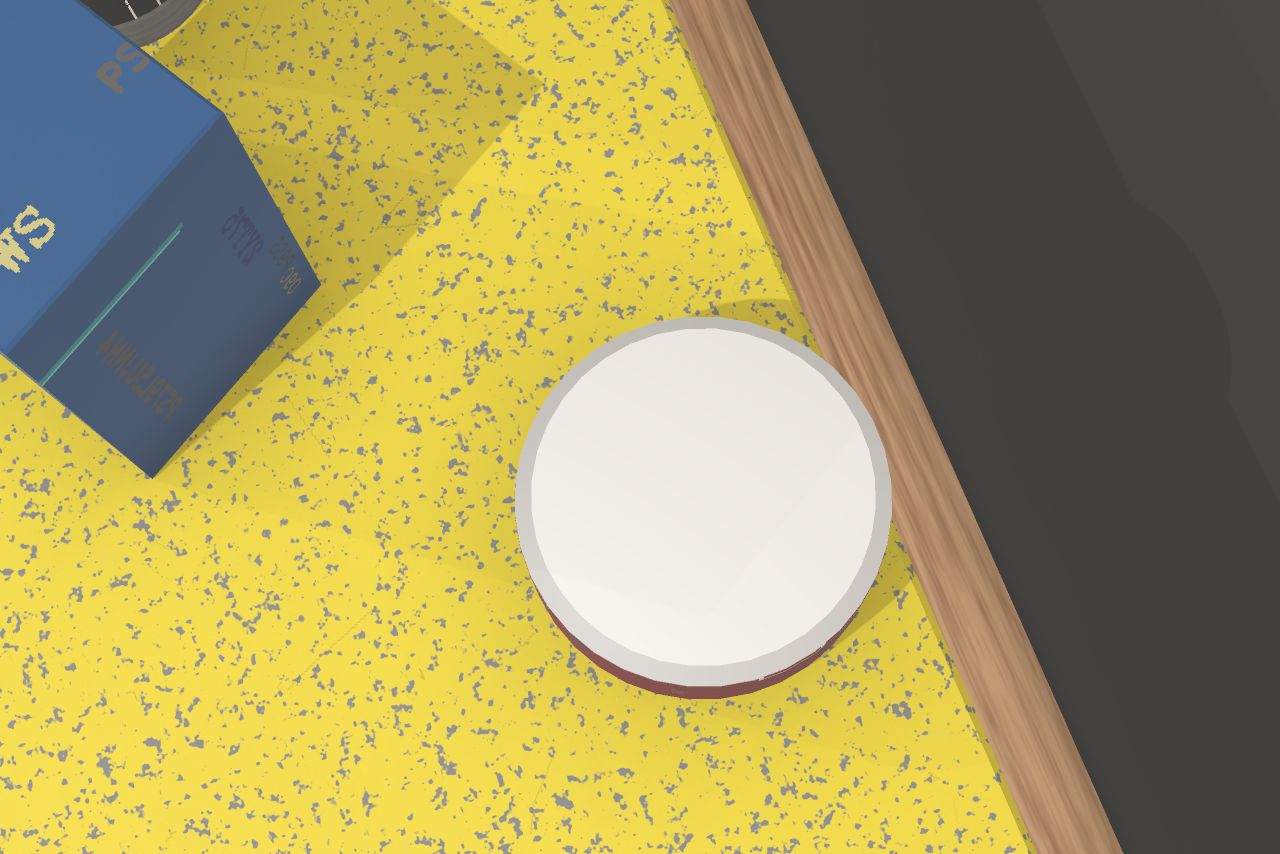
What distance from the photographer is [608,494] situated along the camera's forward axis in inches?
18.33

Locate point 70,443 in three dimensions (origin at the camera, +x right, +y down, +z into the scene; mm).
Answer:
(-139, 4, 507)

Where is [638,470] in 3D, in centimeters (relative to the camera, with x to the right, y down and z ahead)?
(0.0, 1.0, 46.7)

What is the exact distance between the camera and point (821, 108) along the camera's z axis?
4.345 feet

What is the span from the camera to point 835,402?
1.540 feet

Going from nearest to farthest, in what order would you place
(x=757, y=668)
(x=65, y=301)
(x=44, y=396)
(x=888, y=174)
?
(x=65, y=301) < (x=757, y=668) < (x=44, y=396) < (x=888, y=174)

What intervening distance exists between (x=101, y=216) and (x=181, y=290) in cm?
4.6

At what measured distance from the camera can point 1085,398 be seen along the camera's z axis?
993 millimetres

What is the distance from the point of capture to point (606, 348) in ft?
1.562

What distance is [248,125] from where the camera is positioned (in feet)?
1.724

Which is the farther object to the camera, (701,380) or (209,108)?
(701,380)

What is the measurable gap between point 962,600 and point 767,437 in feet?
2.906

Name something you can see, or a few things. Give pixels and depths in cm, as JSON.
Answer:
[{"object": "can", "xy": [703, 506], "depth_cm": 46.4}]

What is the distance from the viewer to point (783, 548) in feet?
1.515

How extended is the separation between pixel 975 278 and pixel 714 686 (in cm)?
68.3

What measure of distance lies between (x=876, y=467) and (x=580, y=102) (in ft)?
0.419

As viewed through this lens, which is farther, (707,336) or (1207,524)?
(1207,524)

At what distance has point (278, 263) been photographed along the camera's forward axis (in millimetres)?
481
